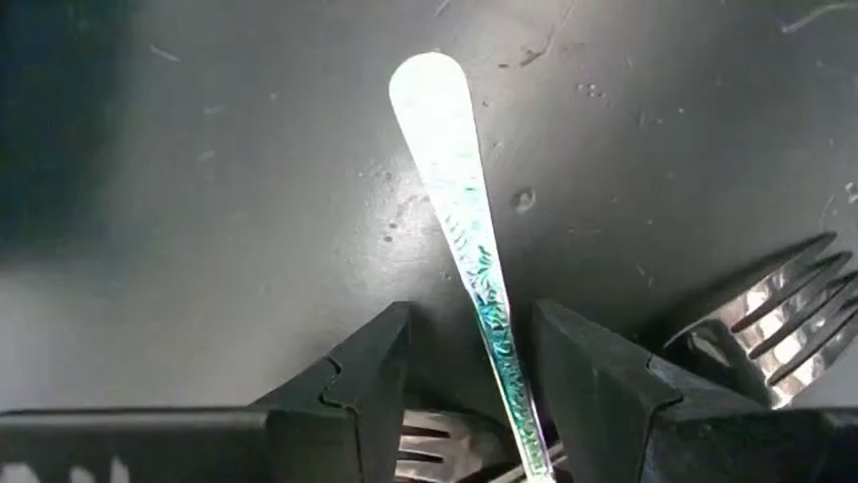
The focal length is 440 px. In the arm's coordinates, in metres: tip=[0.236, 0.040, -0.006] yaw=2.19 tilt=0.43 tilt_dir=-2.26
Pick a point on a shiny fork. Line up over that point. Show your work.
Shiny fork: at (772, 337)
Spot straight below the gripper: (474, 320)
Offset right in the picture ≈ 0.071 m
Offset up in the picture ≈ -0.004 m
Picture right, in the arm's axes = (cos(yaw), sin(yaw)) = (cos(2.19), sin(2.19)) = (-0.580, 0.814)
Picture up, in the arm's axes = (-sin(yaw), cos(yaw)) = (-0.814, -0.580)
Move = offset right * picture right + offset up * picture up = 0.071 * (-0.580, 0.814) + (-0.004) * (-0.814, -0.580) = (-0.038, 0.060) m
New position = tip + move = (0.236, 0.040) + (-0.038, 0.060) = (0.198, 0.100) m
Length of the move = sqrt((-0.038)^2 + 0.060^2) = 0.071 m
Lined up before moving (within 0.02 m)? 0.071 >= 0.02, so no
